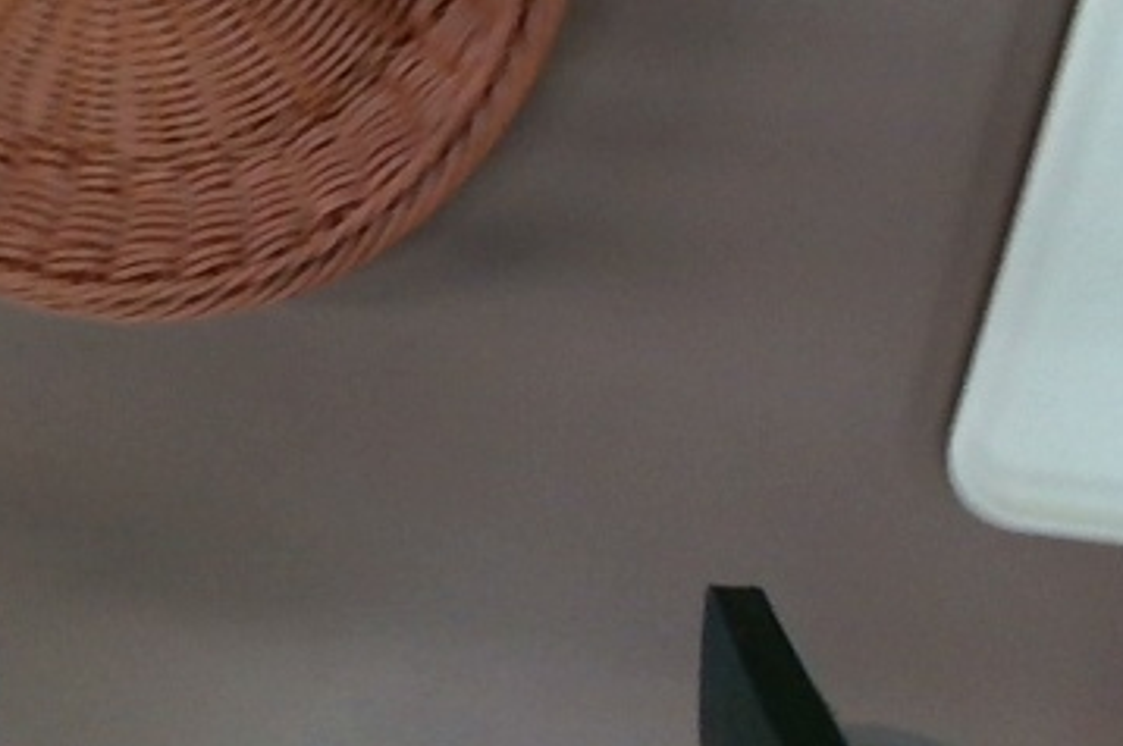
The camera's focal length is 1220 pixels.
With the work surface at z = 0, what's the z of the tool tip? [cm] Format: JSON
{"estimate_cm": 26.9}

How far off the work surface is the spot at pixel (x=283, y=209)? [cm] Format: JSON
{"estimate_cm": 3.7}

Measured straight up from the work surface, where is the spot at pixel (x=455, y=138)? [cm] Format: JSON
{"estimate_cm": 5.7}

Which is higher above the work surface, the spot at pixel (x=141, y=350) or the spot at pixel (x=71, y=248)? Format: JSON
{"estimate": "spot at pixel (x=71, y=248)"}

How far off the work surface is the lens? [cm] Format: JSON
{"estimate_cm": 39.8}

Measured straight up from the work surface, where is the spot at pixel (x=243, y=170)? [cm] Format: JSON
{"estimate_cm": 2.1}

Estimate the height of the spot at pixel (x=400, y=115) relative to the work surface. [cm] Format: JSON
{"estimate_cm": 3.3}

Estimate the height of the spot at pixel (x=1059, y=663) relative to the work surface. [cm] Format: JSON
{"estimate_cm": 0.0}

